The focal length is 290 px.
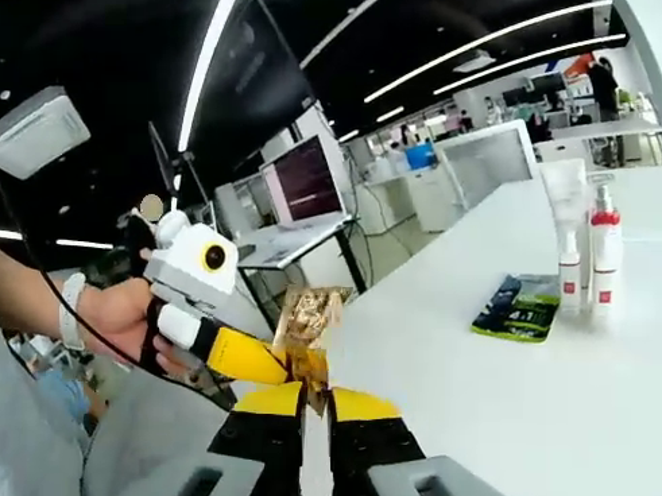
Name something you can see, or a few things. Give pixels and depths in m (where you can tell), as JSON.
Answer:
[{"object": "small crinkly tan packet", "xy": [309, 318]}, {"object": "white worktop", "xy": [515, 417], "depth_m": 0.185}]

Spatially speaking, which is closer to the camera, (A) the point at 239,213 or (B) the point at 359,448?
(B) the point at 359,448

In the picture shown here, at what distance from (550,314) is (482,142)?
961mm

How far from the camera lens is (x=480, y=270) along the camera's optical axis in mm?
471

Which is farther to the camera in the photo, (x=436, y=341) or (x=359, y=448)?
(x=436, y=341)

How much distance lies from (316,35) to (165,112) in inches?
73.94

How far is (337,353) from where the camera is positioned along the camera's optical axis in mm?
422

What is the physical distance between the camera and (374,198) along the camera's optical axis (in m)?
3.616

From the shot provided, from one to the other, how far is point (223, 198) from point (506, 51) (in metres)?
6.357

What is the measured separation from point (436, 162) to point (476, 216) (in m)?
2.163

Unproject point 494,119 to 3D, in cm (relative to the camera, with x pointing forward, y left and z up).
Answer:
(453.9, -322.6, 253.4)

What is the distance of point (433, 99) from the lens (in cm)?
537.4

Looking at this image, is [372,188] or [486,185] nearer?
[486,185]

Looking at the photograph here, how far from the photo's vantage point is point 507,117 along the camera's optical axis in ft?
13.538

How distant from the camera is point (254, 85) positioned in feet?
2.156

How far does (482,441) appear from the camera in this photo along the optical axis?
18.1 cm

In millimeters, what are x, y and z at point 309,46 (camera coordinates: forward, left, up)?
(2704, 219, 2342)

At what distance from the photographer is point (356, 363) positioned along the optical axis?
37.8cm
